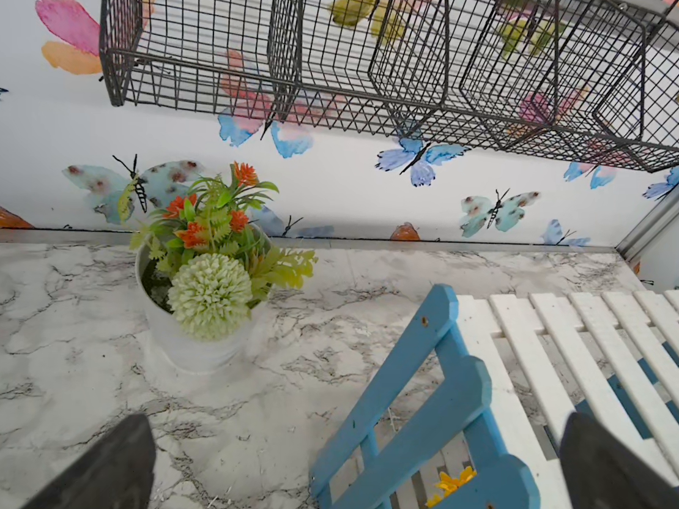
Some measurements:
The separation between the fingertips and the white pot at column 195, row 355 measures 35 cm.
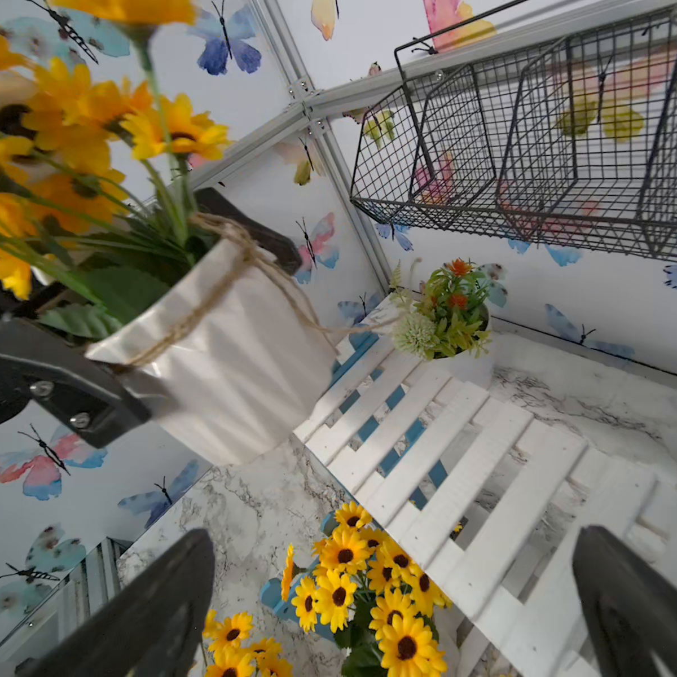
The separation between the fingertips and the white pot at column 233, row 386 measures 9 cm.
